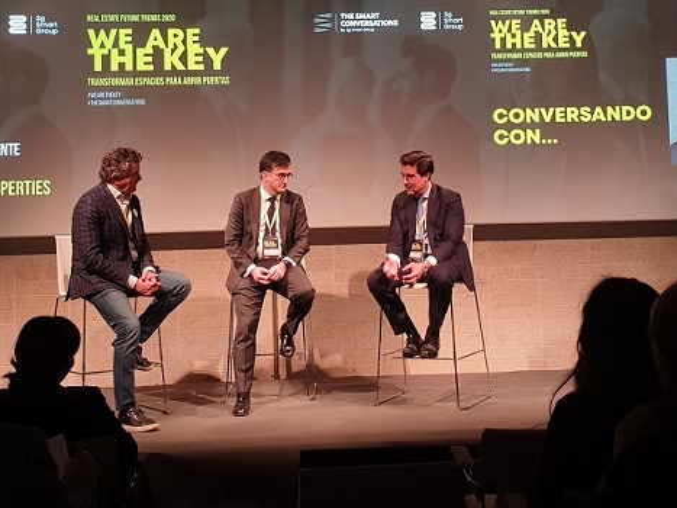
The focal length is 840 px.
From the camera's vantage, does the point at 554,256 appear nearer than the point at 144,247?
No

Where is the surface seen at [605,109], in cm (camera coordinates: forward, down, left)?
(526, -91, -167)

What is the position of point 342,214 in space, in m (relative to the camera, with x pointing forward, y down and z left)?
(5.13, -0.24, -0.03)

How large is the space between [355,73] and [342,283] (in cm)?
134

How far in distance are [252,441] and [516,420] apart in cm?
122

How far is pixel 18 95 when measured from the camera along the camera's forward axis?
200 inches

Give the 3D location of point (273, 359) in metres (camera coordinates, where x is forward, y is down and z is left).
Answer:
(5.40, 0.68, 0.42)

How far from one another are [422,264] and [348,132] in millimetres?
1185

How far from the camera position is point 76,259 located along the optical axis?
157 inches

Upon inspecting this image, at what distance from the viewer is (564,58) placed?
5.26 meters

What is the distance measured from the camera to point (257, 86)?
5.14 metres

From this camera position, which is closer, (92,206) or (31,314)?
(92,206)

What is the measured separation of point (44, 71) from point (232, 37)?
1160 millimetres

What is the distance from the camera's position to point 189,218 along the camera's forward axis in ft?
16.8

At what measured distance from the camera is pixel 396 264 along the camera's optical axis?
4398 mm

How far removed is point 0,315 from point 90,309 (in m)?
0.60

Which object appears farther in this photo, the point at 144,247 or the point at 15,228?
the point at 15,228

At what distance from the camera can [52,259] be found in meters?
5.37

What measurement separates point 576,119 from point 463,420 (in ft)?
7.66

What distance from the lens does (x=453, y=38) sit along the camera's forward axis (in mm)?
5217

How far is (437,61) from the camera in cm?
520
